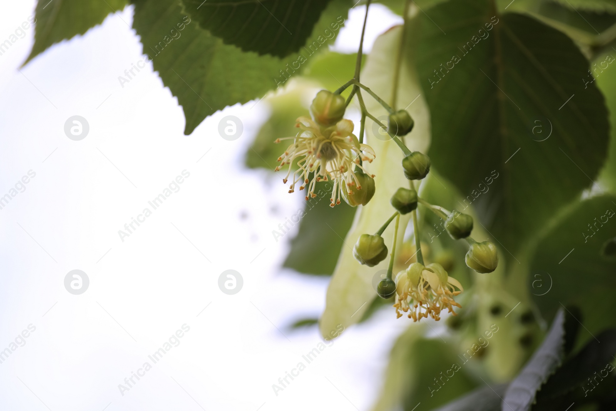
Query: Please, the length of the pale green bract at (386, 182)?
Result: It comes to about 6.4 cm.
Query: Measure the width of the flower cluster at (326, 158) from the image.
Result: About 1.8 cm.
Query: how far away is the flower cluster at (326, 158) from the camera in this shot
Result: About 12.4 cm.
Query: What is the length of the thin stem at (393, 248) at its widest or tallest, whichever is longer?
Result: Probably 1.1 cm.
